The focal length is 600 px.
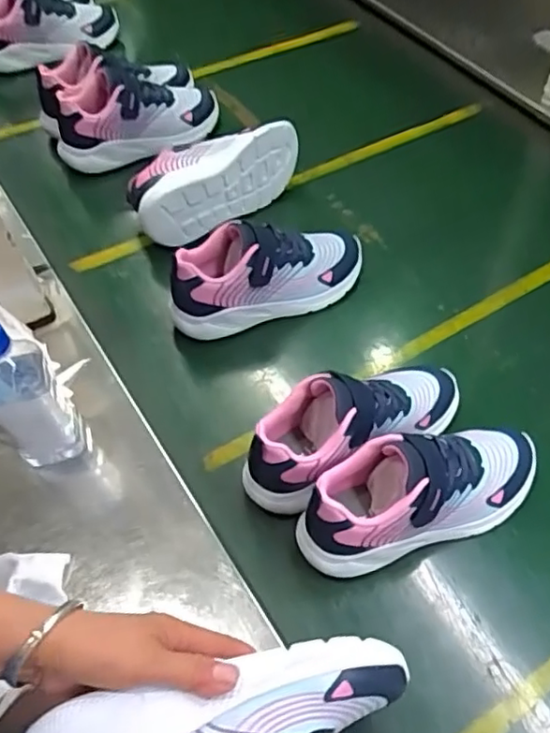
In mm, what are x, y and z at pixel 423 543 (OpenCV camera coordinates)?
(139, 164, 532)

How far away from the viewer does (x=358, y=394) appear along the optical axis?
1.855ft

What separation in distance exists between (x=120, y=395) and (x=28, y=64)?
692 mm

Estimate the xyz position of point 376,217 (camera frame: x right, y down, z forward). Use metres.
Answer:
(0.147, -0.205, 0.865)

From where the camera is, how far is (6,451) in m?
0.62

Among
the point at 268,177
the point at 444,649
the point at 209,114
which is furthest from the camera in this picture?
the point at 209,114

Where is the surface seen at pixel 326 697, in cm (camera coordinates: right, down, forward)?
(3.3, 21.0, 36.1)

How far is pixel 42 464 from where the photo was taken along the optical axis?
0.60 metres

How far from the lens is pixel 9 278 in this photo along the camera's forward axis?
26.32 inches

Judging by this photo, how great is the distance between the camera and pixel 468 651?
0.48 m

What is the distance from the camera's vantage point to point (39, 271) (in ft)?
2.49

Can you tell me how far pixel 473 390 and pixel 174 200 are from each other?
1.423 feet

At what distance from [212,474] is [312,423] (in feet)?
0.38

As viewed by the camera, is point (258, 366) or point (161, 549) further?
point (258, 366)

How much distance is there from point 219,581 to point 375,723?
0.17 m

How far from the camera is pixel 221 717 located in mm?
342

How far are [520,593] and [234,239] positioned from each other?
480 millimetres

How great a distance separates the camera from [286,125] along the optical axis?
0.84 meters

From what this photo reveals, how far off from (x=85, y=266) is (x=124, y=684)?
575mm

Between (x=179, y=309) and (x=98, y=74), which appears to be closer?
(x=179, y=309)

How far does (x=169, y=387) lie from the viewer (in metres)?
0.70

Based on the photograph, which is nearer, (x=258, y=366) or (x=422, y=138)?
(x=258, y=366)

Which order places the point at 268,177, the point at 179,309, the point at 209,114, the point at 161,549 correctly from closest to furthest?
1. the point at 161,549
2. the point at 179,309
3. the point at 268,177
4. the point at 209,114
